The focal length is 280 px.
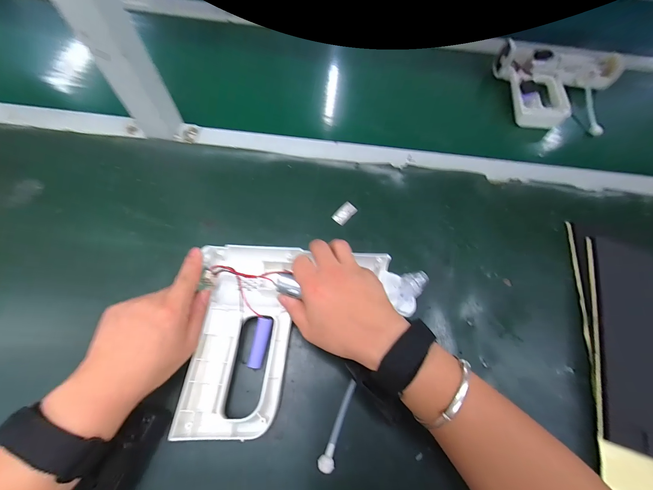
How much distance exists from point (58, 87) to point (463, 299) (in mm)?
1136

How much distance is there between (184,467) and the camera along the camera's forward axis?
25.2cm

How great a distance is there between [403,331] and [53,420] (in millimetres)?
256

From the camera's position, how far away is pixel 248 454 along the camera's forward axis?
0.27 metres

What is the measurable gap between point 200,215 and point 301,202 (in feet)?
0.44

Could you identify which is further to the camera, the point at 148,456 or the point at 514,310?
the point at 514,310

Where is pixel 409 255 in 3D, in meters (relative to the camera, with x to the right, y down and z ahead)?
(0.108, 0.013, 0.358)

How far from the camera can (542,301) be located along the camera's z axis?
340mm

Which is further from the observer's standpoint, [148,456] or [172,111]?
[172,111]

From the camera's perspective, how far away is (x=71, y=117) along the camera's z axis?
0.42m

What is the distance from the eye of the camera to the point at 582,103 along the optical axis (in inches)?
20.11

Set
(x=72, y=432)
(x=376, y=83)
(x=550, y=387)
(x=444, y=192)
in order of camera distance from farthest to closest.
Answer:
(x=376, y=83) > (x=444, y=192) > (x=550, y=387) > (x=72, y=432)

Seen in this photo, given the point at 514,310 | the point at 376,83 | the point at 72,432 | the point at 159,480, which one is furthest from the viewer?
the point at 376,83

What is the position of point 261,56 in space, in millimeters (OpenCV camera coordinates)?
(-176, -507, 745)

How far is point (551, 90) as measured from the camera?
490 mm

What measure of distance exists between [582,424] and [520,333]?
9.9 centimetres

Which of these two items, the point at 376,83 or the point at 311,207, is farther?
the point at 376,83

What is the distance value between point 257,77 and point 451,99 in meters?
0.52

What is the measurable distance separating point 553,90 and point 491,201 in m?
0.28

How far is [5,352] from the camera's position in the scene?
0.32m

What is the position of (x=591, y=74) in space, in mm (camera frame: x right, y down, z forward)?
(486, -313, 508)

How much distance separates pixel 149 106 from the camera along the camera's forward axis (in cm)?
35.5

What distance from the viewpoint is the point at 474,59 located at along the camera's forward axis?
0.57m
